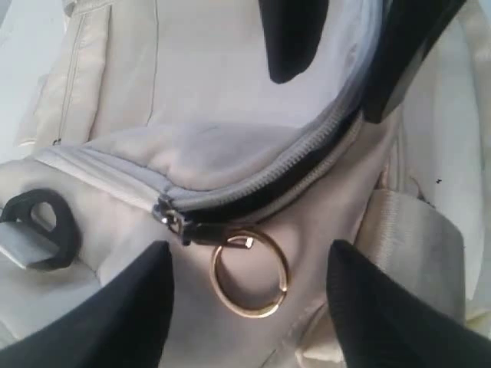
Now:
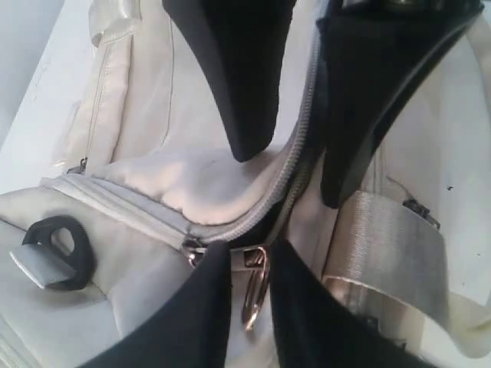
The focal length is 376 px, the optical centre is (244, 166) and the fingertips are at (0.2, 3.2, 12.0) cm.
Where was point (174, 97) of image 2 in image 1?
[159, 76]
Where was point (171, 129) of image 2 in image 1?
[156, 111]
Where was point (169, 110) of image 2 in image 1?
[152, 89]
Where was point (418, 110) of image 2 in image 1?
[418, 97]
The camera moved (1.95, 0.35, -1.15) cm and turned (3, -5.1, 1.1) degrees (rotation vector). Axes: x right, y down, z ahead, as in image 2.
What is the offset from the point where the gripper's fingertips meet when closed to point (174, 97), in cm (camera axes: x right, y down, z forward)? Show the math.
Match in image 1: (159, 76)
Lens distortion: small
With the camera's turn undone = (159, 76) rotated by (-3, 5.1, -1.1) degrees = (193, 99)
Parallax in x = 193 - 174 = 19 px
Pixels from centre = 193 - 244 = -51 px
Depth = (focal length · move right - pixels from centre · move ahead) / parallax = (376 · 1.95 - (-51) · (-1.15)) / 19 = (733.2 - 58.65) / 19 = 674.55 / 19 = 35.5 cm
Right of the camera = (x - centre x) · depth / focal length = (174 - 244) · 35.5 / 376 = -6.6 cm
Down from the camera = (y - centre y) · depth / focal length = (97 - 166) · 35.5 / 376 = -6.5 cm
From the fingertips = (right, down, depth) - fingertips = (-6.6, -6.5, 35.5) - (0.2, 3.2, 12.0) = (-6.8, -9.7, 23.5) cm
Between the fingers? no
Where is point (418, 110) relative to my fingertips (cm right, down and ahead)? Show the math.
Match in image 1: (418, 97)
Lens distortion: small
With the camera's turn undone = (418, 97) rotated by (-3, 5.1, -1.1) degrees = (457, 111)
Parallax in x = 457 - 418 = 39 px
Pixels from centre = 457 - 244 = 213 px
Depth = (focal length · move right - pixels from centre · move ahead) / parallax = (376 · 1.95 - 213 · (-1.15)) / 39 = (733.2 - (-244.95)) / 39 = 978.15 / 39 = 25.1 cm
Right of the camera = (x - centre x) · depth / focal length = (418 - 244) · 25.1 / 376 = 11.6 cm
Down from the camera = (y - centre y) · depth / focal length = (110 - 166) · 25.1 / 376 = -3.7 cm
From the fingertips = (right, down, depth) - fingertips = (11.6, -3.7, 25.1) - (0.2, 3.2, 12.0) = (11.4, -6.9, 13.1) cm
Between the fingers? no
